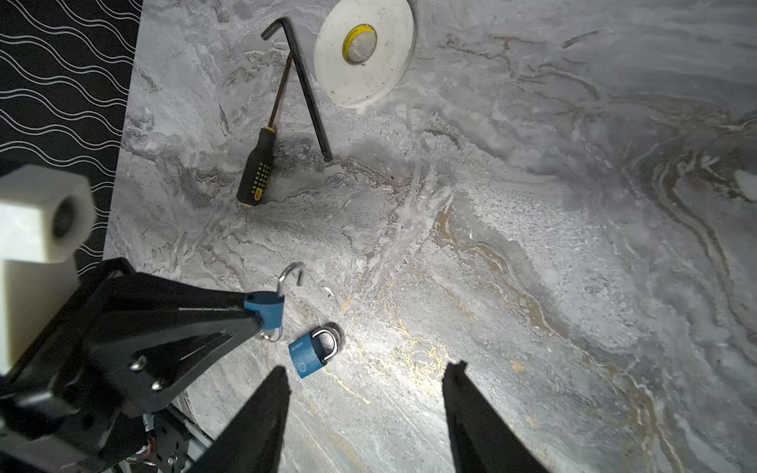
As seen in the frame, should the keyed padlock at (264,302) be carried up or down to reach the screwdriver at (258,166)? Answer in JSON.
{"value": "up"}

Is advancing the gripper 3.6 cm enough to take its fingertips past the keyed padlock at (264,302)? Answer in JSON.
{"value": false}

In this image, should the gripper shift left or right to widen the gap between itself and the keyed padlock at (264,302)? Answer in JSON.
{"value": "right"}

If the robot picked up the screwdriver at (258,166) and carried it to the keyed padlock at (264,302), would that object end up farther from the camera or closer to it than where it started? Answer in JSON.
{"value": "closer"}

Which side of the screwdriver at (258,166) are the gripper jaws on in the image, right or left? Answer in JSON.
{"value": "right"}

